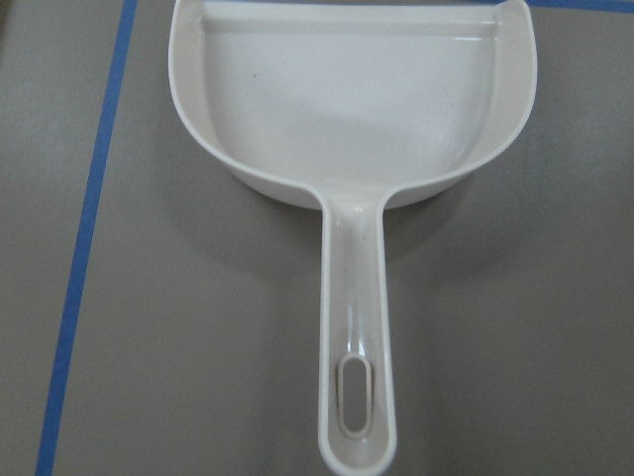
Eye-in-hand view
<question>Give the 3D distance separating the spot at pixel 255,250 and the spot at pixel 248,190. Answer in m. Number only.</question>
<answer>0.041</answer>
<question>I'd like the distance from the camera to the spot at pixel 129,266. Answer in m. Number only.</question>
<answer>0.295</answer>
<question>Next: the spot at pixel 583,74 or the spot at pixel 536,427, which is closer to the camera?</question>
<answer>spot at pixel 536,427</answer>
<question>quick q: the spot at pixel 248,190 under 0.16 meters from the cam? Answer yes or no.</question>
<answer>No.</answer>
